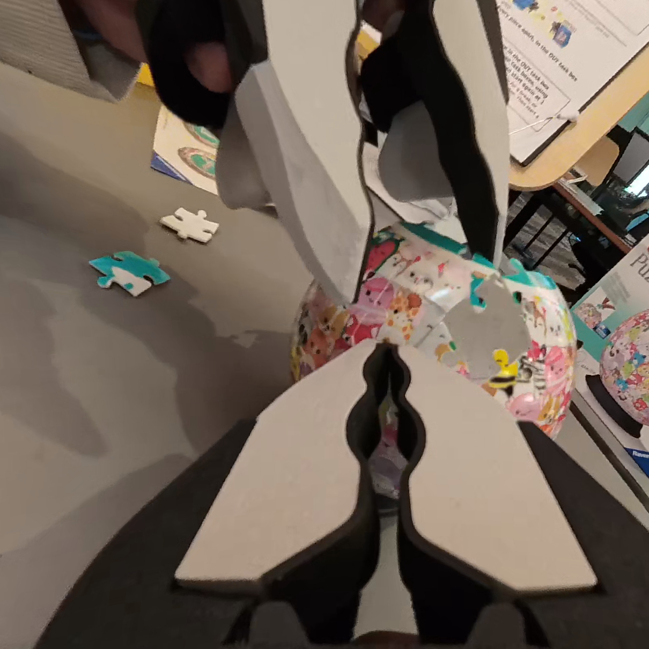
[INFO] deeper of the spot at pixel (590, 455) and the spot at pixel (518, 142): spot at pixel (518, 142)
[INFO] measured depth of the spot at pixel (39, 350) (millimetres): 200
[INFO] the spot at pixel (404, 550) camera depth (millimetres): 68
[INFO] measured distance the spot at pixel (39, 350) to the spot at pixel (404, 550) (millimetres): 186
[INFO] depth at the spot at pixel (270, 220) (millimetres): 382
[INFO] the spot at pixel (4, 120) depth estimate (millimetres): 312
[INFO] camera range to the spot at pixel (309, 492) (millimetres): 75
